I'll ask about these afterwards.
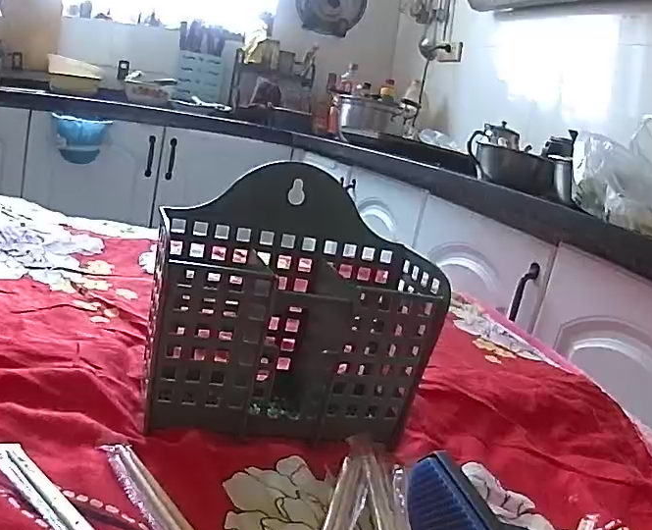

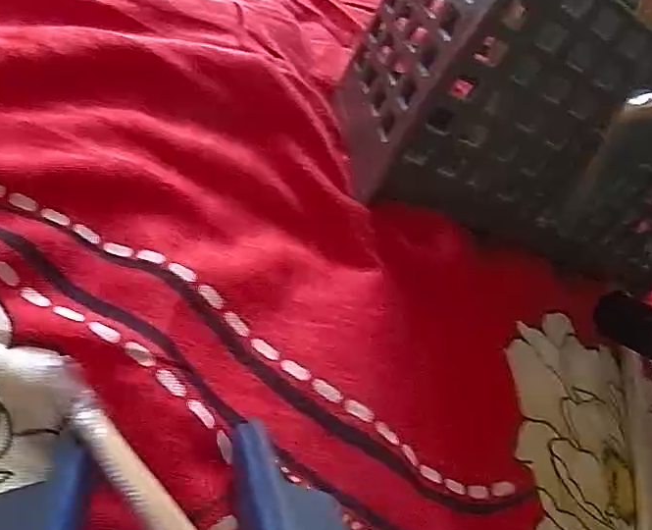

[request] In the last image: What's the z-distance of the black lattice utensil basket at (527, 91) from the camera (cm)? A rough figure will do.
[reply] Maybe 18 cm.
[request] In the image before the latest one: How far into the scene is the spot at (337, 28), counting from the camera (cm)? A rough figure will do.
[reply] 240 cm.
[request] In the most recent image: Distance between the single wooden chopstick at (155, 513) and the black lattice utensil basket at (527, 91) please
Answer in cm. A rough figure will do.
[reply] Straight line: 16 cm.
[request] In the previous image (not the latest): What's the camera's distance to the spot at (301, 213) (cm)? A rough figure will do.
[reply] Roughly 40 cm.
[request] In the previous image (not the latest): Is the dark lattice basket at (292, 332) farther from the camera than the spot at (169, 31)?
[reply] nope
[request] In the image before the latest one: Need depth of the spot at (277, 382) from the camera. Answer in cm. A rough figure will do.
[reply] Depth: 36 cm.
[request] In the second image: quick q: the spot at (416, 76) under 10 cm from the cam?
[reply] nope
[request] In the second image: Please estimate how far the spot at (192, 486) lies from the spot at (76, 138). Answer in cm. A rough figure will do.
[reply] That's roughly 10 cm.
